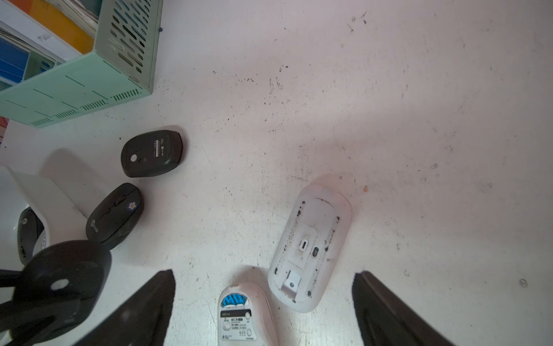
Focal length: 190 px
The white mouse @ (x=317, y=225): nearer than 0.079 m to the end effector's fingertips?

No

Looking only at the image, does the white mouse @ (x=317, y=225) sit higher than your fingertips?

Yes

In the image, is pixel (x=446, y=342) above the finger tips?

No

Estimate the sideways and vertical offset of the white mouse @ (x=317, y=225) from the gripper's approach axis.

0.046 m right and 0.035 m down

